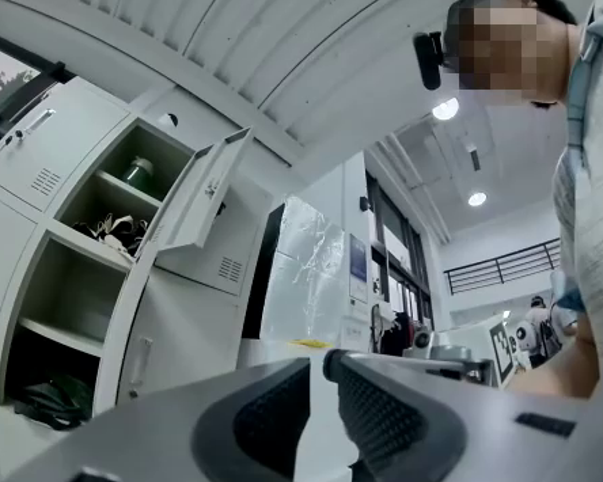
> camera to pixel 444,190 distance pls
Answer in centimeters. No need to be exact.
around 399 cm
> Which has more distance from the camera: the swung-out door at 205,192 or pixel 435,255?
pixel 435,255
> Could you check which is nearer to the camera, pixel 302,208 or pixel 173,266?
pixel 173,266
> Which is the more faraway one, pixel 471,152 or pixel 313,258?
pixel 471,152
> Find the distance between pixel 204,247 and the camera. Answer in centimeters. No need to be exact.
around 56 cm
